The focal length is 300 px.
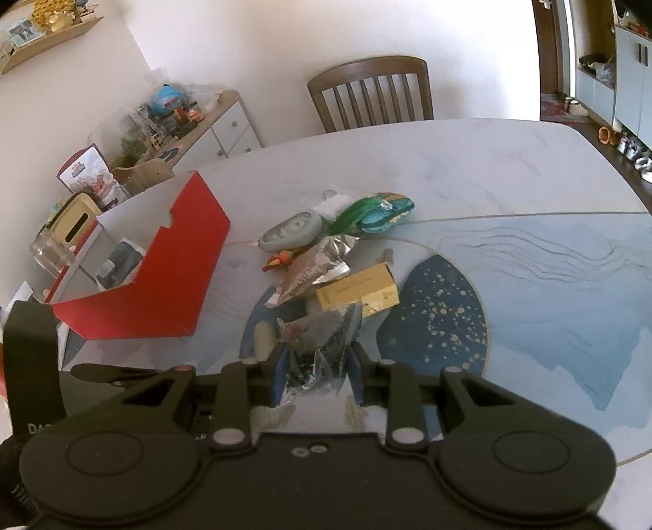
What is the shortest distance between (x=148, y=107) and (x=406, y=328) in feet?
4.281

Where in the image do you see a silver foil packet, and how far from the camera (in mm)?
[312,269], 287 mm

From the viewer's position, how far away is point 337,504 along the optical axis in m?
0.040

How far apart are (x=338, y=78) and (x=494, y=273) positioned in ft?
3.232

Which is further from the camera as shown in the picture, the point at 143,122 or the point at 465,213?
the point at 143,122

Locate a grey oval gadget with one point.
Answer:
[291,235]

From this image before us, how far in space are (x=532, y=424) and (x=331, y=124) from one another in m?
1.192

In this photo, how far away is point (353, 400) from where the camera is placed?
237 millimetres

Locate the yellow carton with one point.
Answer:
[357,290]

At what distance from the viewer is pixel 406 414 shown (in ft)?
0.215

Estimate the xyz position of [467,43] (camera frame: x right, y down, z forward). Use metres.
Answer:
(0.555, -0.880, 0.778)

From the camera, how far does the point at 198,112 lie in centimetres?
95.7

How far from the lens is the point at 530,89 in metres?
0.840

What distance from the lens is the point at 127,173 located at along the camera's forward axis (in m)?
0.732

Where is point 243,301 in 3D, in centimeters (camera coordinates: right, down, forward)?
(-8.8, 2.7, 34.7)

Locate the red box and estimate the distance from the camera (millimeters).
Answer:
(163,285), 304 millimeters

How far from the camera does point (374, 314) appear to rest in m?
0.283

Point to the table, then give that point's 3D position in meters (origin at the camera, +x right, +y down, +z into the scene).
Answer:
(469, 163), at (0.219, -0.168, 0.382)

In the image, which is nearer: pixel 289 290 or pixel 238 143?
pixel 289 290

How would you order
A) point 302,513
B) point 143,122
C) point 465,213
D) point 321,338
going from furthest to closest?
point 143,122, point 465,213, point 321,338, point 302,513

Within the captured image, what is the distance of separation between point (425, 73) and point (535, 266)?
92.4 centimetres

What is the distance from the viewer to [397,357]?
0.817 ft
